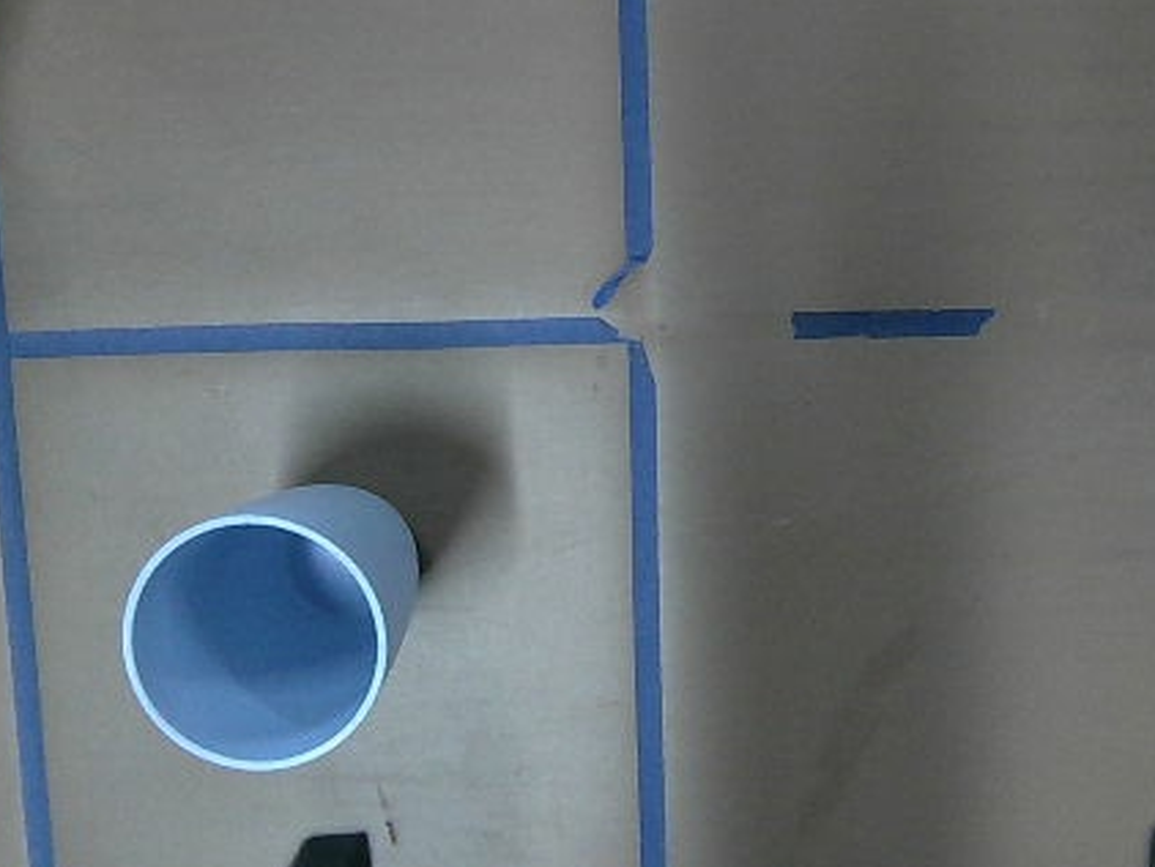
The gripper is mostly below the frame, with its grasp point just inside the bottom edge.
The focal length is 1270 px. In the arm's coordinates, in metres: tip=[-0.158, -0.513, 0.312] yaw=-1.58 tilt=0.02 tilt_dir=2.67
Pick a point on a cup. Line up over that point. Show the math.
Cup: pixel (269, 614)
Where the gripper would land: (712, 434)
Gap right in the image ≈ -0.162 m
Gap up in the image ≈ -0.061 m
Image right, in the arm's axes = (cos(yaw), sin(yaw)) = (cos(-1.58), sin(-1.58)) = (-0.009, -1.000)
Image up, in the arm's axes = (-sin(yaw), cos(yaw)) = (1.000, -0.009)
Move = gap right · image right + gap up · image up = -0.162 · (-0.009, -1.000) + (-0.061) · (1.000, -0.009) = (-0.060, 0.163) m
New position = tip + move = (-0.158, -0.513) + (-0.060, 0.163) = (-0.218, -0.350) m
Length of the move = √((-0.060)² + 0.163²) = 0.174 m
Already lined up (within 0.02 m)? 0.174 ≥ 0.02, so no
